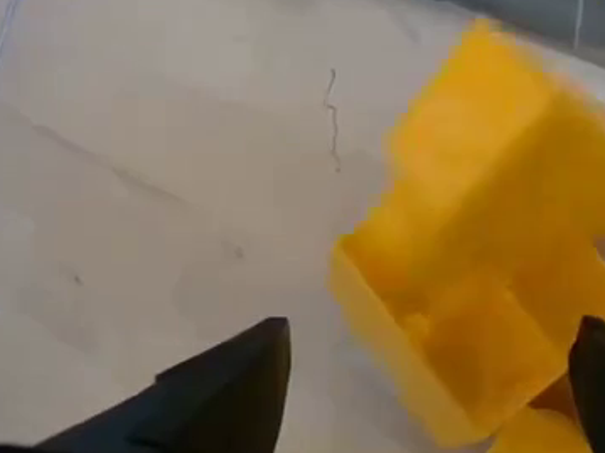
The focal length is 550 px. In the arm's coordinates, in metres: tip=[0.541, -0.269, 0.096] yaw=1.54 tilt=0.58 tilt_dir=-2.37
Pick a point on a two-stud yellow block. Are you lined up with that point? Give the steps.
Two-stud yellow block: at (472, 275)
Going straight down, the gripper lands at: (490, 317)
Gap right in the picture ≈ -0.003 m
Gap up in the picture ≈ 0.012 m
Picture right, in the arm's axes = (cos(yaw), sin(yaw)) = (cos(1.54), sin(1.54)) = (0.031, 1.000)
Picture up, in the arm's axes = (-sin(yaw), cos(yaw)) = (-1.000, 0.031)
Move = gap right * picture right + gap up * picture up = -0.003 * (0.031, 1.000) + 0.012 * (-1.000, 0.031) = (-0.012, -0.003) m
Target = tip + move = (0.541, -0.269) + (-0.012, -0.003) = (0.529, -0.272) m
Length of the move = sqrt((-0.012)^2 + (-0.003)^2) = 0.012 m
Lined up (within 0.02 m)? 0.012 < 0.02, so yes
